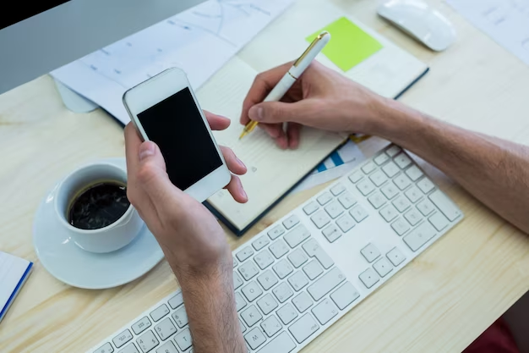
Judging true size, the larger of the green sticky note at [347, 44] and the keyboard key at [325, 284] is the green sticky note.
distance from the green sticky note at [347, 44] to the white smartphone at [179, 132] is roughly 30 centimeters
The camera sees the white smartphone at [179, 132] at a depth of 62 centimeters.
In reality, the white coffee cup at [103, 234] is 8 centimeters wide.
